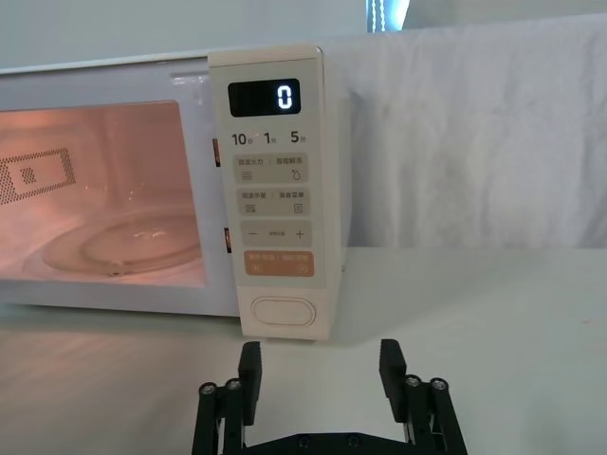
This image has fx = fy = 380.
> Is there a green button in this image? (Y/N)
N
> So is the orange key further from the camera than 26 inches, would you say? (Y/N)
N
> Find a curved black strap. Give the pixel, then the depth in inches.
I'd need a view that shows the curved black strap, and this one doesn't.
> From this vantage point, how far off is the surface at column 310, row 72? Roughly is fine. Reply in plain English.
That's 10 inches.
